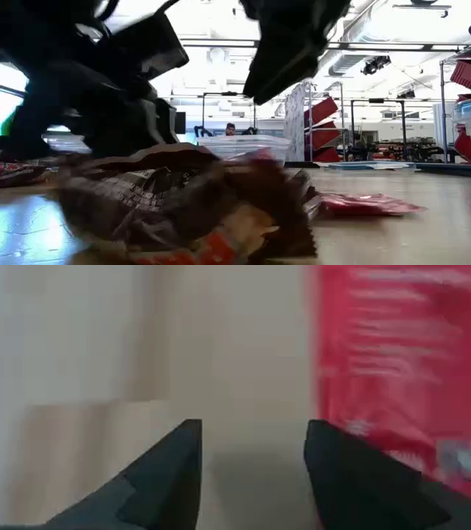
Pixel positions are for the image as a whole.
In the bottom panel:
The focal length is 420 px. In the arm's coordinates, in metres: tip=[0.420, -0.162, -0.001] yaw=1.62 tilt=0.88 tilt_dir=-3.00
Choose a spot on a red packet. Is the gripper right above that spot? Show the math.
Red packet: pixel (402, 323)
Going straight down, the gripper lands at: (255, 442)
Error right in the image ≈ 0.043 m
Error up in the image ≈ 0.031 m
Image right, in the arm's axes = (cos(yaw), sin(yaw)) = (cos(1.62), sin(1.62)) = (-0.049, 0.999)
Image up, in the arm's axes = (-sin(yaw), cos(yaw)) = (-0.999, -0.049)
Move = error right × image right + error up × image up = 0.043 × (-0.049, 0.999) + 0.031 × (-0.999, -0.049) = (-0.033, 0.041) m
New position = tip + move = (0.420, -0.162) + (-0.033, 0.041) = (0.387, -0.121) m
Distance to move = √((-0.033)² + 0.041²) = 0.053 m
Lined up (within 0.02 m)? 0.053 ≥ 0.02, so no
